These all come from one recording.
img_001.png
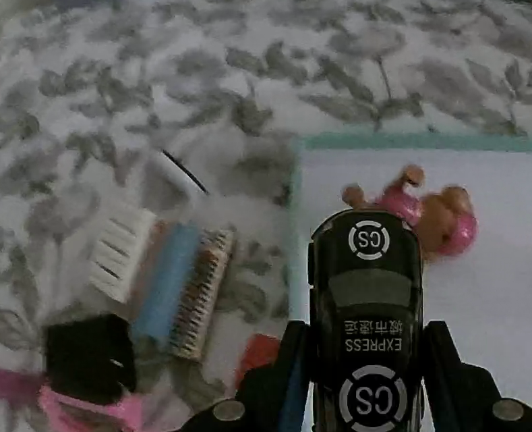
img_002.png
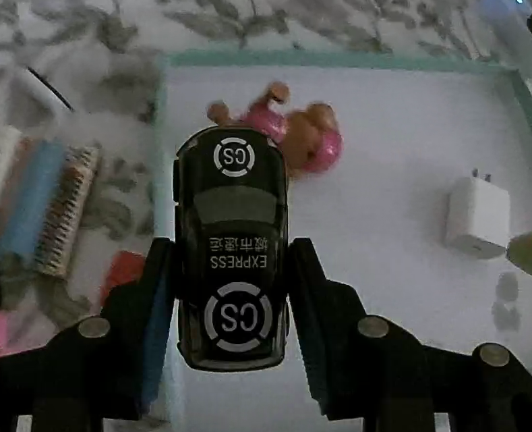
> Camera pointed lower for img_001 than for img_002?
no
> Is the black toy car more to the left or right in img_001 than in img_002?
right
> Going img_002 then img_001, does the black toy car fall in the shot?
yes
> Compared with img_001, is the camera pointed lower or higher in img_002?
lower
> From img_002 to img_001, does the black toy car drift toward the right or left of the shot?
right
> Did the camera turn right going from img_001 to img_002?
yes
